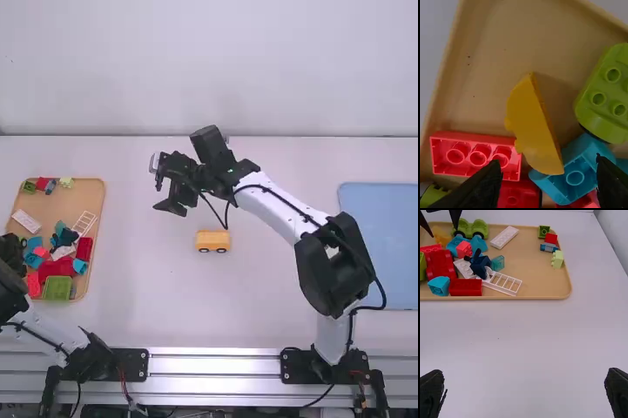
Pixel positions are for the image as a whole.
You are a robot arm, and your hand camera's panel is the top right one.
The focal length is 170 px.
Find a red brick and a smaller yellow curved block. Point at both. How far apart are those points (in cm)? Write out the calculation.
Red brick: pixel (477, 151), depth ≈ 12.1 cm
Smaller yellow curved block: pixel (534, 130), depth ≈ 9.8 cm
Offset in the image plane ≈ 4.7 cm
Depth offset = 12.1 - 9.8 = 2.3 cm
Distance = sqrt(offset in the image plane^2 + depth offset^2) = sqrt(4.7^2 + 2.3^2) = 5.2 cm
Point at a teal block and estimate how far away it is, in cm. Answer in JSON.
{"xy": [579, 173], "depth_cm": 12.3}
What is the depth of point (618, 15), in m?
0.111
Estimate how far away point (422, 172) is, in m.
0.134
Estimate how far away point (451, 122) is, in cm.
12.4
